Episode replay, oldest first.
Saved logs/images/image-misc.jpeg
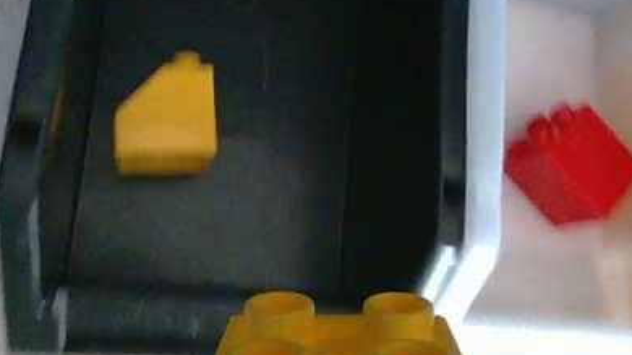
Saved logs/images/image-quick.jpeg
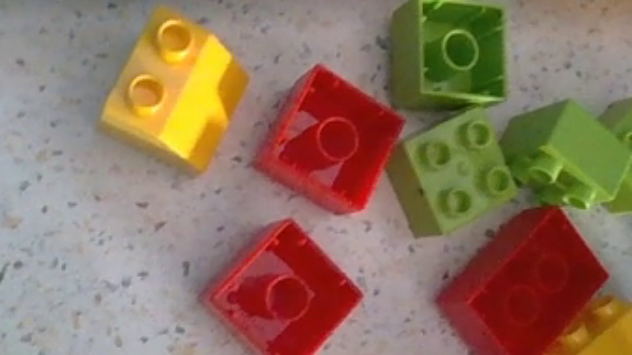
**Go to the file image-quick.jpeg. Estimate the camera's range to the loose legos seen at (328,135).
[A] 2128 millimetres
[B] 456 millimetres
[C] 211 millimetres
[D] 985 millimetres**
[C] 211 millimetres

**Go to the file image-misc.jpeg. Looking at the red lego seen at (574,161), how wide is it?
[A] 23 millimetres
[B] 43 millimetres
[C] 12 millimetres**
[B] 43 millimetres

